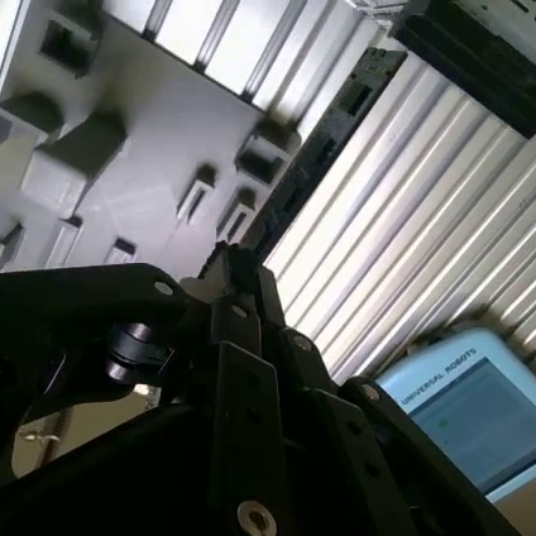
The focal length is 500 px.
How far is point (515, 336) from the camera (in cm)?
46.6
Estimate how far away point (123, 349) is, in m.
0.10
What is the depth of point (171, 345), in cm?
10.8
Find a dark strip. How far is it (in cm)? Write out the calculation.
Pixel: (321, 140)
Edges: (253, 252), (387, 52)
Span in pixels = sqrt((387 - 253)^2 + (252 - 52)^2) = 241 px
Real span: about 7.3 cm
Distance = focal length * real span / span in pixels = 500 * 7.3 / 241 = 15.1 cm
